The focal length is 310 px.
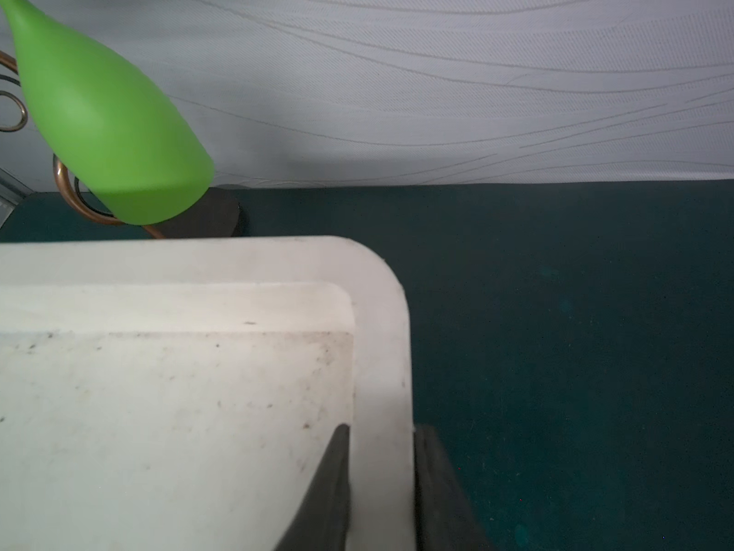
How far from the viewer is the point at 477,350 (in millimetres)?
351

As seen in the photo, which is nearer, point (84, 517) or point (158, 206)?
point (84, 517)

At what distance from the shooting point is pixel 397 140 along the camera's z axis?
0.423 metres

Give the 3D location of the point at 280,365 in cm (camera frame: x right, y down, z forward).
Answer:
(-3.3, 3.2, 11.9)

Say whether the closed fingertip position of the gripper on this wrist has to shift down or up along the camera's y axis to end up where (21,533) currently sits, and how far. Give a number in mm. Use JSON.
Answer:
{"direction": "down", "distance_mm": 29}

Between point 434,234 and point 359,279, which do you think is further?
point 434,234

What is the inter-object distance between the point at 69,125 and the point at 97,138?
1.4cm

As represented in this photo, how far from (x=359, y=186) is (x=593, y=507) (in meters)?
0.450

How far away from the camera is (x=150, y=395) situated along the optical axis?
11.8 cm

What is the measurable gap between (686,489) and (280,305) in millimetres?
400

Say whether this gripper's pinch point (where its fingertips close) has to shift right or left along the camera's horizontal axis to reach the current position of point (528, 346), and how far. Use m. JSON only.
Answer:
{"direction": "right", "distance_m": 0.180}

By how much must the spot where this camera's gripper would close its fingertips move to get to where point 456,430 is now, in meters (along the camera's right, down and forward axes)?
(0.090, 0.098, 0.221)

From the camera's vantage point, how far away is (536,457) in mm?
299

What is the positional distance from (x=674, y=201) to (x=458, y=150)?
0.299 m

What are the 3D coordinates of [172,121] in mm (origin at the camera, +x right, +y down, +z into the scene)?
(-144, -106, 229)

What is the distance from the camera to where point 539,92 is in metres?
0.349

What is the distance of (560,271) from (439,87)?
257 millimetres

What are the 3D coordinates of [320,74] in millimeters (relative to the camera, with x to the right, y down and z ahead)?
(-54, -221, 362)

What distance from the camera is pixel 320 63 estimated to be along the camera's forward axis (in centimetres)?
35.2

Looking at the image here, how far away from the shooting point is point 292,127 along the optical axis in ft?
1.400

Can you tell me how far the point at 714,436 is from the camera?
0.956 ft

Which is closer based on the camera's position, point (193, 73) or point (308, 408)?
point (308, 408)

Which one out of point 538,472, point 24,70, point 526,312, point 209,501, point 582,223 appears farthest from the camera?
point 582,223

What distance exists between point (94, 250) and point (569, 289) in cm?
43.0

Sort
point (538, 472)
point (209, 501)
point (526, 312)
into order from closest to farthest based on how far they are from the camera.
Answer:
1. point (209, 501)
2. point (538, 472)
3. point (526, 312)

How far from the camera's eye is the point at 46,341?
128mm

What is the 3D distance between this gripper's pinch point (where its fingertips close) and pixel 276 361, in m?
0.048
